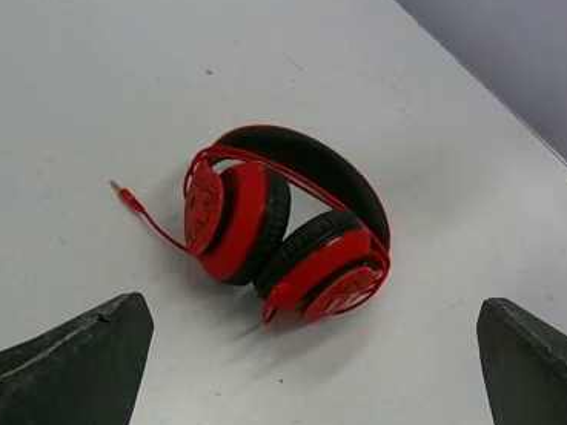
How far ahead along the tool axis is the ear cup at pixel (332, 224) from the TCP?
Approx. 18.5 centimeters.

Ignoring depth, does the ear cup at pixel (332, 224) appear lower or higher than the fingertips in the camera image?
Higher.

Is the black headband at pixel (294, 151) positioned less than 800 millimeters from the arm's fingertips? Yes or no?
Yes.

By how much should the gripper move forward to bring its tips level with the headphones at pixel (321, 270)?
Approx. 15.6 centimeters.

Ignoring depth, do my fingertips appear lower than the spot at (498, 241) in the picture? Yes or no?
Yes.

